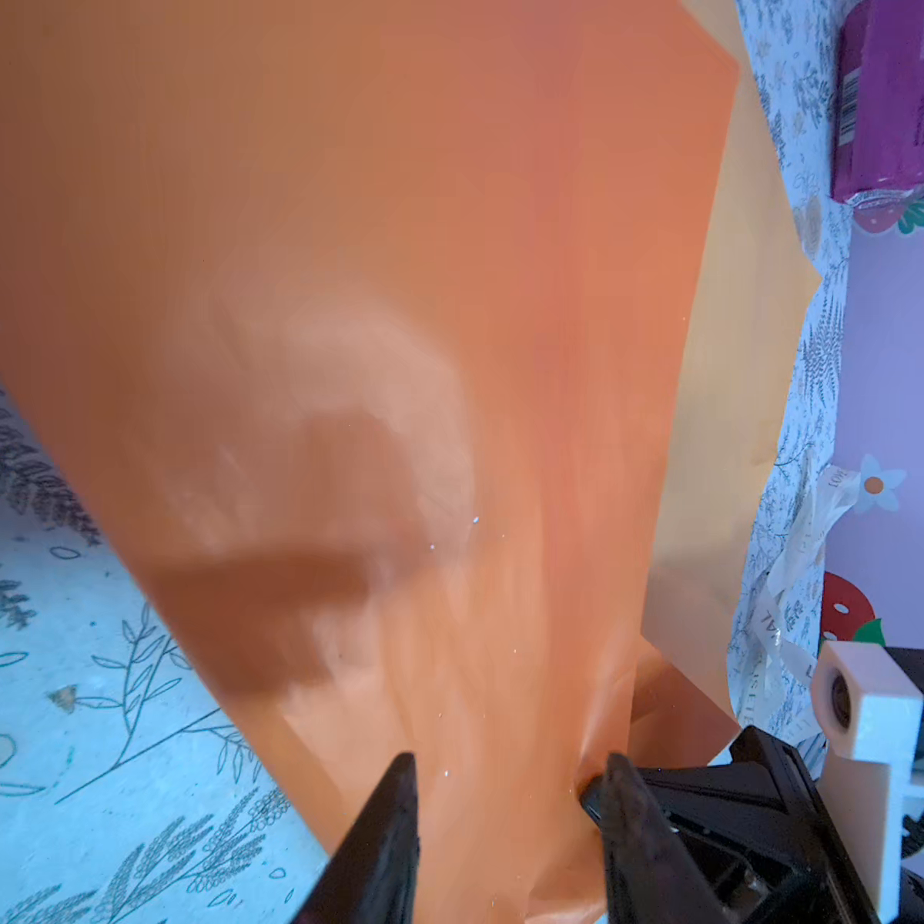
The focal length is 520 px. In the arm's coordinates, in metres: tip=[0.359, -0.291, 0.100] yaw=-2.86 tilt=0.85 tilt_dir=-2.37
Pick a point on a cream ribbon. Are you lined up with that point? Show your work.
Cream ribbon: pixel (787, 576)
Spot straight below the gripper: (301, 643)
Error right in the picture: about 0.424 m
Error up in the picture: about -0.063 m, ignoring height (the point only appears above the landing spot because of the viewpoint)
Picture right, in the arm's axes = (cos(yaw), sin(yaw)) = (cos(-2.86), sin(-2.86)) = (-0.961, -0.278)
Picture up, in the arm's axes = (-sin(yaw), cos(yaw)) = (0.278, -0.961)
Move = error right * picture right + error up * picture up = 0.424 * (-0.961, -0.278) + (-0.063) * (0.278, -0.961) = (-0.425, -0.057) m
Goal = tip + move = (0.359, -0.291) + (-0.425, -0.057) = (-0.066, -0.348) m
Length of the move = sqrt((-0.425)^2 + (-0.057)^2) = 0.429 m
Lined up (within 0.02 m)? 0.429 >= 0.02, so no
